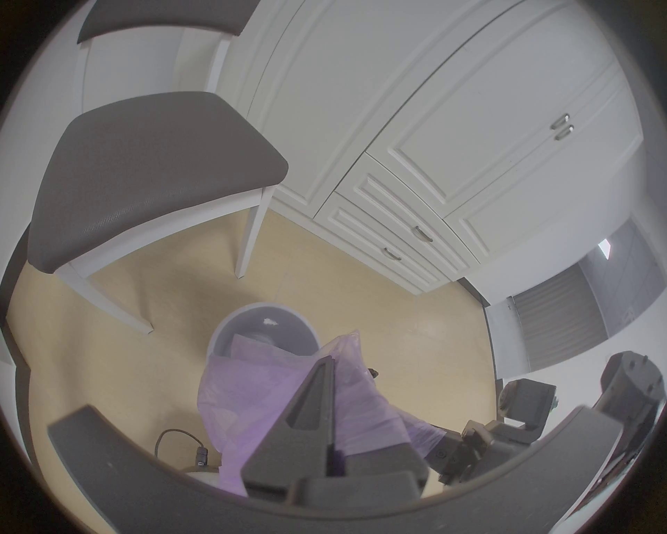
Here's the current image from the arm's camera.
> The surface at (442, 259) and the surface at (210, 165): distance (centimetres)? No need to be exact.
92
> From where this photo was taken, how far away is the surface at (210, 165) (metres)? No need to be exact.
0.19
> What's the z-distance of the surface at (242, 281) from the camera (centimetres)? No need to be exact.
57
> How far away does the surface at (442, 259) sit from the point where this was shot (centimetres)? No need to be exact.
79
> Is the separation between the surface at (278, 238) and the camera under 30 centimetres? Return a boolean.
false
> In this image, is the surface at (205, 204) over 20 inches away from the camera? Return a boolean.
false
